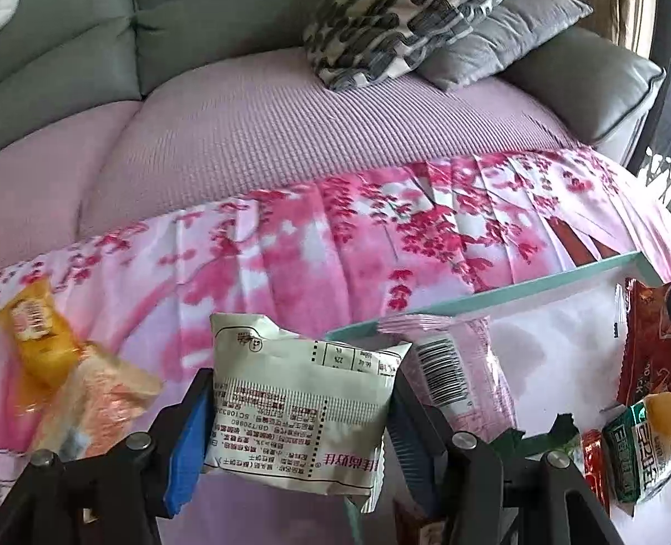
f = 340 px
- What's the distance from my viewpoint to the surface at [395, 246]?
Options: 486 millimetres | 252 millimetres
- 252 millimetres
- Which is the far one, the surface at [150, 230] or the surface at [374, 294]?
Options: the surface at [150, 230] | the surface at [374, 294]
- the surface at [150, 230]
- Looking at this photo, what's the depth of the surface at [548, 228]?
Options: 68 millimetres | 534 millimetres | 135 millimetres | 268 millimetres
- 268 millimetres
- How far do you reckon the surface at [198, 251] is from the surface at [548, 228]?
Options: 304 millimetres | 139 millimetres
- 304 millimetres
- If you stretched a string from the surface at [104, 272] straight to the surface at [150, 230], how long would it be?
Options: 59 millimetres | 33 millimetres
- 59 millimetres
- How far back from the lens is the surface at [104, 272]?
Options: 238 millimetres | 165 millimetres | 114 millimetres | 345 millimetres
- 238 millimetres
